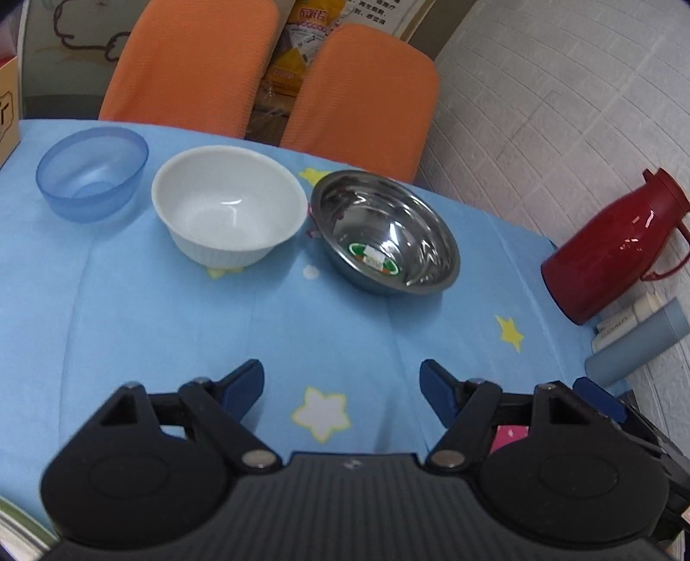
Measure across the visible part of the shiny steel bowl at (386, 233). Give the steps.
Physical span ≈ 14.2 cm
Edge pixels: (323, 176), (439, 292)
Span in pixels = √((439 - 323)² + (292 - 176)²) = 164 px
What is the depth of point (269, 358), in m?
0.205
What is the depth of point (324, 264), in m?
0.273
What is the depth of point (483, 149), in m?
0.800
